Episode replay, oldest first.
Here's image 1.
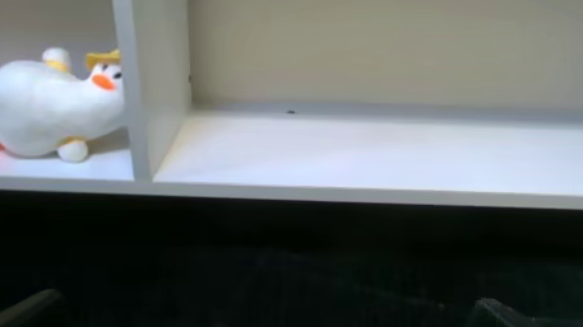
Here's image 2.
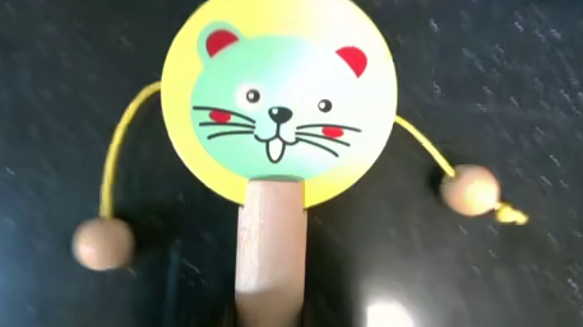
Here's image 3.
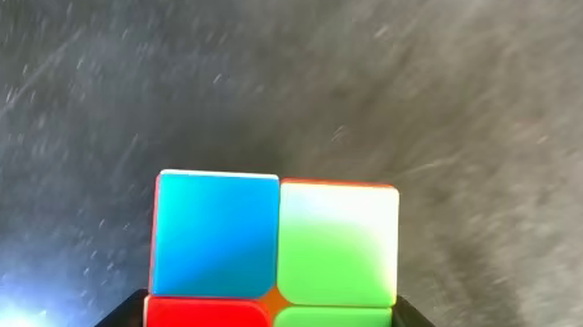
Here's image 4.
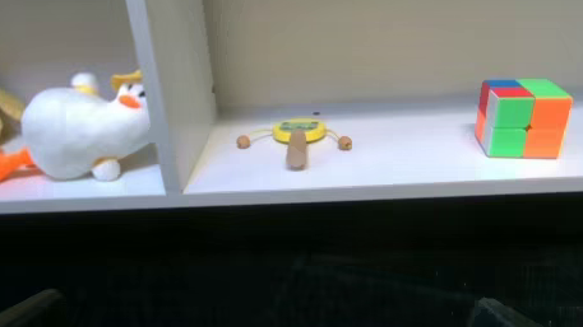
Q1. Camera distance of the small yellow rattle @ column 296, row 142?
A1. 36.8 centimetres

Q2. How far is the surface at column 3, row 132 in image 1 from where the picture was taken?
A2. 31.6 centimetres

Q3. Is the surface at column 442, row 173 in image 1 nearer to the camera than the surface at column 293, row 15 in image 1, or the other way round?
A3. the surface at column 442, row 173 in image 1

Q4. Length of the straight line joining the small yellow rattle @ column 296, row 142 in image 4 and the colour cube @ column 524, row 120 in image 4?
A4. 17.7 centimetres

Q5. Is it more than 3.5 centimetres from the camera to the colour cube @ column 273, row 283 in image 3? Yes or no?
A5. yes

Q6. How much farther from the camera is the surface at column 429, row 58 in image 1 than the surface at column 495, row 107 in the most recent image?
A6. 14.7 centimetres

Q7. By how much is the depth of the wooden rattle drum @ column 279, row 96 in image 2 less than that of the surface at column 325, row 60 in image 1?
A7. 39.3 centimetres

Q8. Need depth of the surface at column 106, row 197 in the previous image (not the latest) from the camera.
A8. 15.1 centimetres

